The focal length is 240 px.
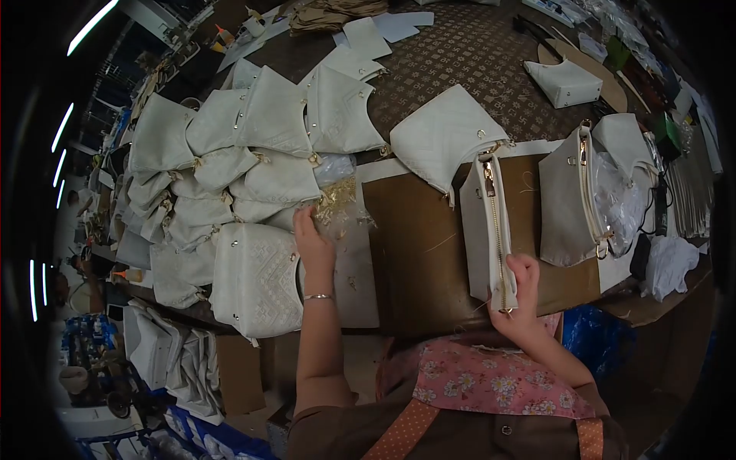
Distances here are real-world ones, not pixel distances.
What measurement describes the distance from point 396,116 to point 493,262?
402 millimetres

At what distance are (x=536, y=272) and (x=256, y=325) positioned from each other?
44.0 cm

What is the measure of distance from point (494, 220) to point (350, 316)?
0.313 meters

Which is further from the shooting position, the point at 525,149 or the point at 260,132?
the point at 525,149

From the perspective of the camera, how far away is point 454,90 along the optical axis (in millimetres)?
397

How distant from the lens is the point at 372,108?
1.744 feet

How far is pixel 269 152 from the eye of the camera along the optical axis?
1.358 ft

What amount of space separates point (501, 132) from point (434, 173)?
0.173 m

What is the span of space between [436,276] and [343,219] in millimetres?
217

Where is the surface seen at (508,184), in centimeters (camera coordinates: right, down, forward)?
(27.3, -9.9, 40.3)

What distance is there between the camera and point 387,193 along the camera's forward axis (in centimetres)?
46.5

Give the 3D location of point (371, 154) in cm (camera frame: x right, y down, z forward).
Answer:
(0.1, -17.7, 50.2)

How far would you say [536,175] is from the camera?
37.3cm

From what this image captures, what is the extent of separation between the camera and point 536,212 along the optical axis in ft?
1.210

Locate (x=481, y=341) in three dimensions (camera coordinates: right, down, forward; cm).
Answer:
(19.5, 18.9, 35.2)

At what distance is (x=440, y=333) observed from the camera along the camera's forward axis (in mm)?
393

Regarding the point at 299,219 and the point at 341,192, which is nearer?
the point at 299,219

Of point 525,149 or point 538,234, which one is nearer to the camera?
point 538,234

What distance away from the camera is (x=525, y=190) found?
1.264ft

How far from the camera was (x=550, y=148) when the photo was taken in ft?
1.221

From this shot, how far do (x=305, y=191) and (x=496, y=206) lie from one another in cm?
34.7
